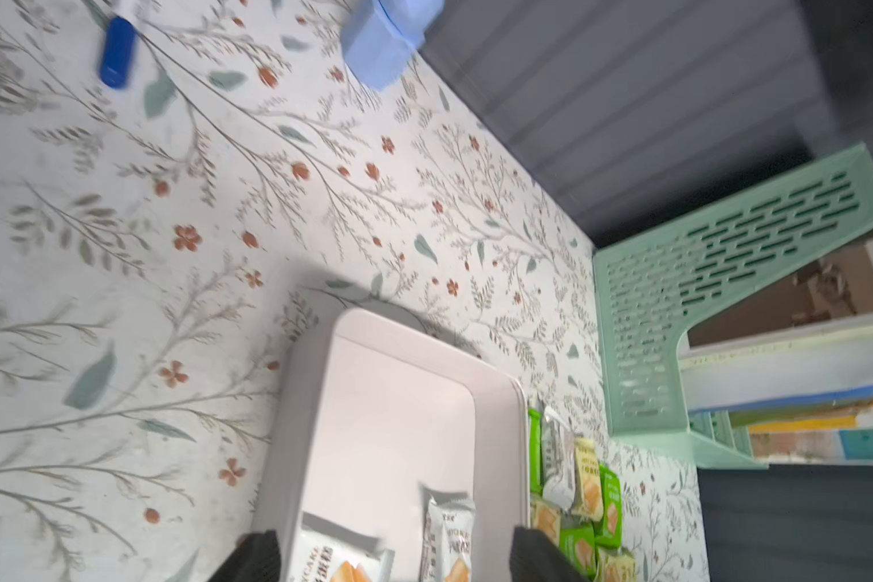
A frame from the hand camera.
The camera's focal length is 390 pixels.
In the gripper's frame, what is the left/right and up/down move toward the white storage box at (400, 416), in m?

right: 0.009 m and down: 0.103 m

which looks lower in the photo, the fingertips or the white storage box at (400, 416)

the fingertips

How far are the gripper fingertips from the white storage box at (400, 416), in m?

0.206 m

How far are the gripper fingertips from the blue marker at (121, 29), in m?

0.300 m

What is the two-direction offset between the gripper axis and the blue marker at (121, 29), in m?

left: 0.159 m and up: 0.135 m

